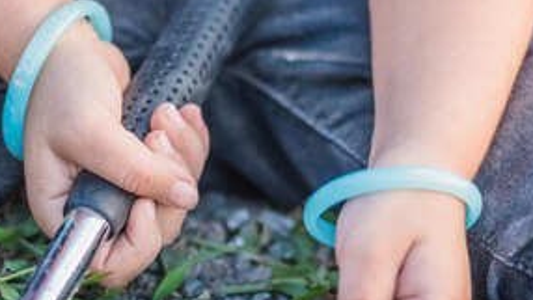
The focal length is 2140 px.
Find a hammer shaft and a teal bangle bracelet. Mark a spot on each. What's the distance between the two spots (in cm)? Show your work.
Hammer shaft: pixel (45, 295), depth ~ 72.8 cm
Teal bangle bracelet: pixel (386, 185), depth ~ 76.5 cm
Gap across the image ~ 12.5 cm
Depth gap = 76.5 - 72.8 = 3.7 cm
Total distance = sqrt(gap across the image**2 + depth gap**2) = sqrt(12.5**2 + 3.7**2) = 13.0 cm
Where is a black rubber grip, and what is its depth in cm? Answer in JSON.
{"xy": [181, 68], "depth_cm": 81.6}
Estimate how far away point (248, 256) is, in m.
0.865
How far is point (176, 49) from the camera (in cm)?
82.7
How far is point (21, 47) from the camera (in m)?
0.811
